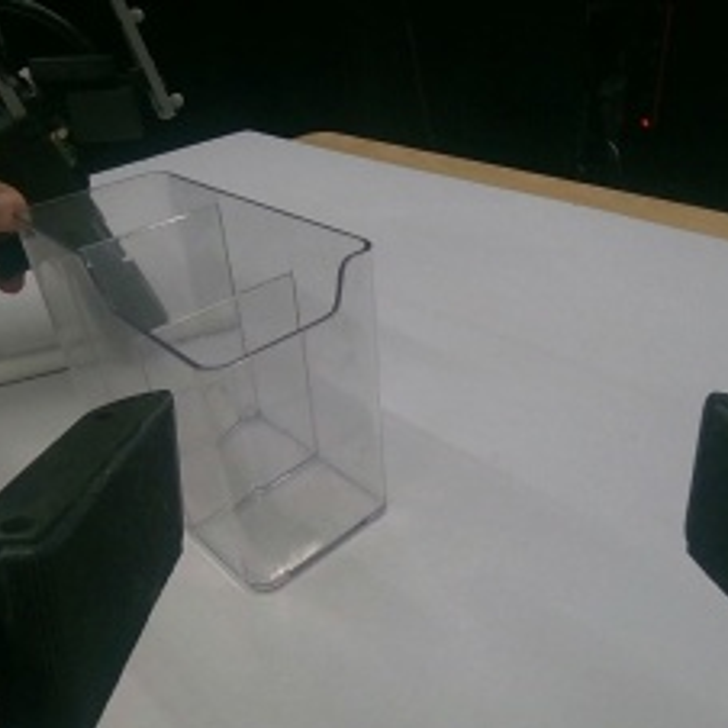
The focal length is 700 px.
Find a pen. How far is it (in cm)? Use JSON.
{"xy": [4, 375], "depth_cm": 34.1}
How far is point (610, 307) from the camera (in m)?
0.37
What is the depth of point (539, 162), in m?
1.82
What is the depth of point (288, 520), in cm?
21.8
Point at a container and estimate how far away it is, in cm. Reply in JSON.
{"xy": [239, 372], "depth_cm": 17.9}
